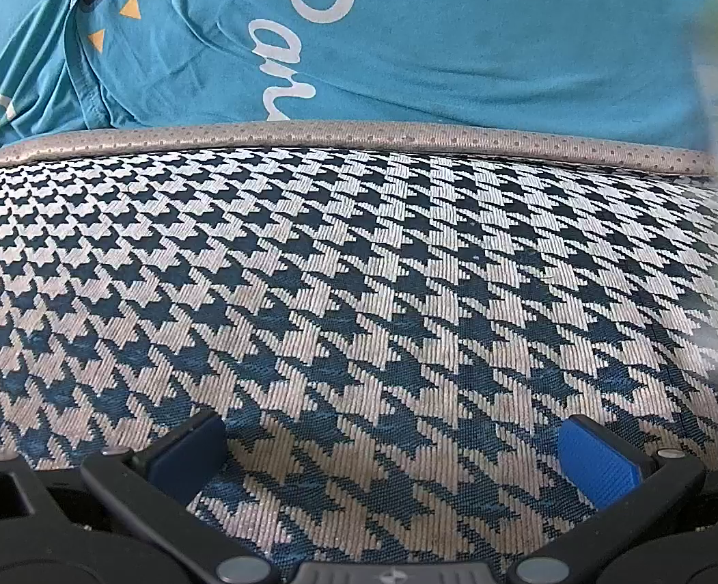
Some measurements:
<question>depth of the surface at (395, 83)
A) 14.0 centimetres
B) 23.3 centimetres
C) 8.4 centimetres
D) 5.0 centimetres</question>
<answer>B</answer>
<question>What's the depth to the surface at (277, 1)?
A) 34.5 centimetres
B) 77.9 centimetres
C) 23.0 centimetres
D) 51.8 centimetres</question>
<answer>C</answer>
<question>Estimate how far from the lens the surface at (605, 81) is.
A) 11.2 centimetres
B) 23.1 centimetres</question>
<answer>B</answer>
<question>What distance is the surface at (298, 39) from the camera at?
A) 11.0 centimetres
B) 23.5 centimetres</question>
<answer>B</answer>
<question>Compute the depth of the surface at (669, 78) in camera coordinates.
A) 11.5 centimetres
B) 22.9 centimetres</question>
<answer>B</answer>
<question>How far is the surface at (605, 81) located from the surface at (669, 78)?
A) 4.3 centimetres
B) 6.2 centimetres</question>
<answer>A</answer>
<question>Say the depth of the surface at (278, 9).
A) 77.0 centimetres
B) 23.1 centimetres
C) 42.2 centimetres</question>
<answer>B</answer>
